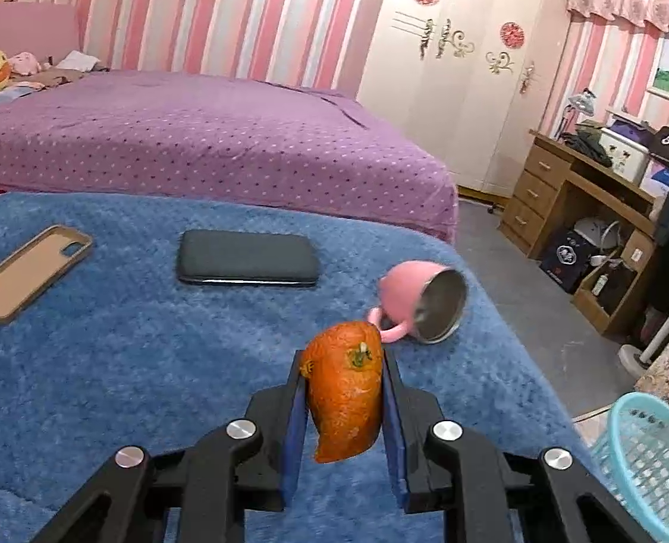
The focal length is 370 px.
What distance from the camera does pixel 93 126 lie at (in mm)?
823

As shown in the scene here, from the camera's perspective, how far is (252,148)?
93.8cm

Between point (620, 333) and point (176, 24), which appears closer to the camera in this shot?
point (620, 333)

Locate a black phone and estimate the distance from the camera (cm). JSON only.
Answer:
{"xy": [248, 258], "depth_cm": 38.6}

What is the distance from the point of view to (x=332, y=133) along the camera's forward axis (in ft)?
3.694

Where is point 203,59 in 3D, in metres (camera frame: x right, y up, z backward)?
(-1.004, 1.603, -2.327)

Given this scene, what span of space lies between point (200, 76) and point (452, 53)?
175.6cm

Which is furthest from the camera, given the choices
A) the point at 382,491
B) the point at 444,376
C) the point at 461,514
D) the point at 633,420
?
the point at 633,420

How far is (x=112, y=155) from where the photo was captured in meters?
0.834

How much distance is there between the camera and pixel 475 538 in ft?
0.148

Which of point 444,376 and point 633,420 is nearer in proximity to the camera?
point 444,376

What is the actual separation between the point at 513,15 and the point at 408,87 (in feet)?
3.504

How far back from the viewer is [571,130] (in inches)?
83.01

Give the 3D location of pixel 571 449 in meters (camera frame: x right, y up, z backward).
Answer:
(0.224, -0.170, -0.266)

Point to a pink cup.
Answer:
(421,304)

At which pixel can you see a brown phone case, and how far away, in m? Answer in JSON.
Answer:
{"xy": [31, 271], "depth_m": 0.281}

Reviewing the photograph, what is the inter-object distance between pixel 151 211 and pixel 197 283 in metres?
0.143

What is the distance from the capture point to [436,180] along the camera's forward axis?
1.094 meters

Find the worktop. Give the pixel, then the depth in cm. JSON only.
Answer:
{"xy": [46, 399], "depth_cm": 19.6}

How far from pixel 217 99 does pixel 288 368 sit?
55.00 inches

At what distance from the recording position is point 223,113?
108.6cm
